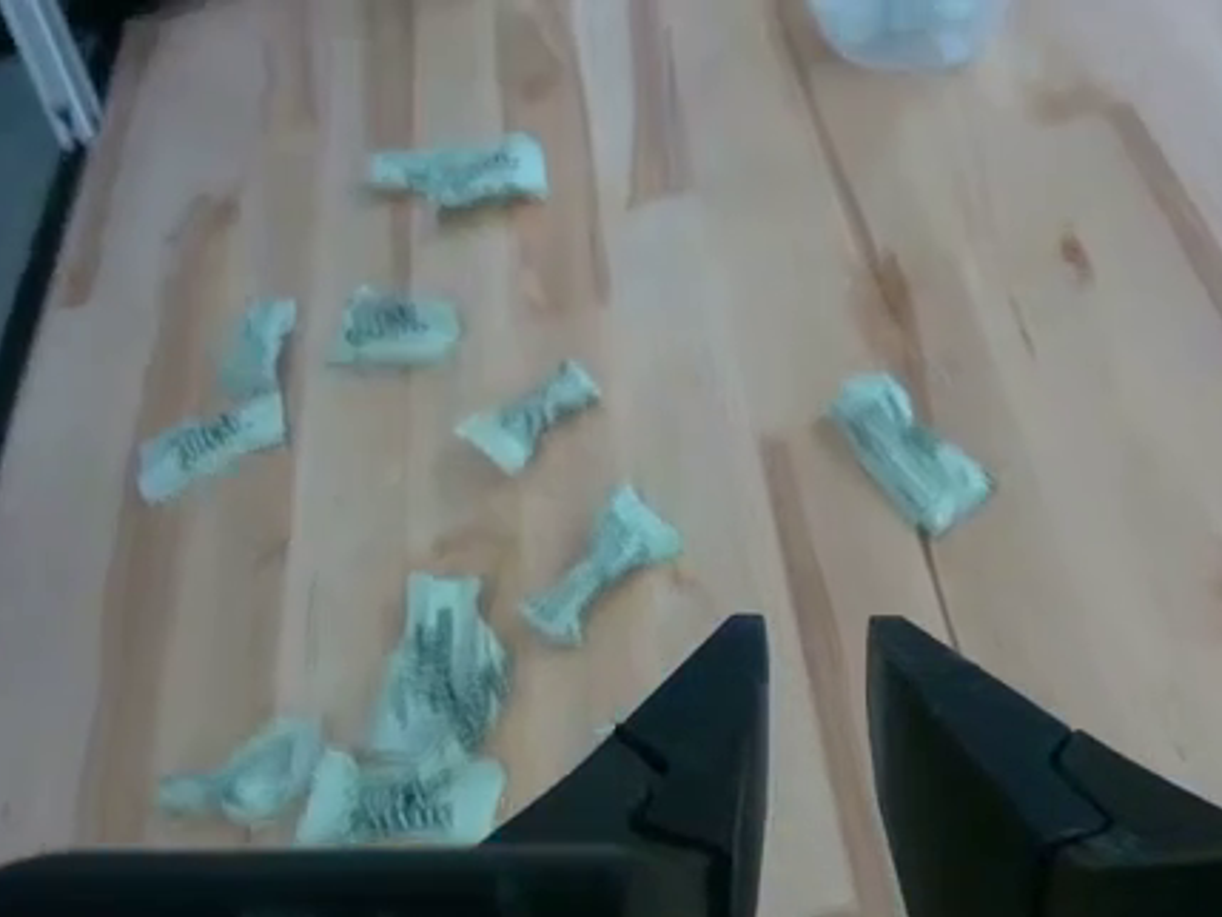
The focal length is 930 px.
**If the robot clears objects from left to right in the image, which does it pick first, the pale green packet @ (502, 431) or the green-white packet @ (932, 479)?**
The pale green packet

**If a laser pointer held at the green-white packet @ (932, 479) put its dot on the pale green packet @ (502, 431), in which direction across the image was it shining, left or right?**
Left

